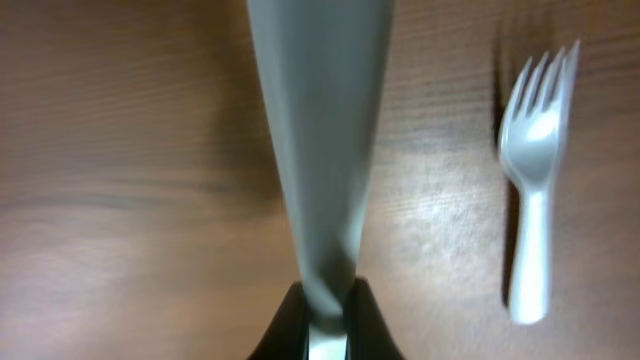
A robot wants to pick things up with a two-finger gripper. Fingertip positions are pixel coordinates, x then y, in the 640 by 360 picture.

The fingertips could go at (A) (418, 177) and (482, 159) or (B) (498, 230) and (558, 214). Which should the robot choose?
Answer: B

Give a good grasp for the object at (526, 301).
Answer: [[491, 232], [567, 215]]

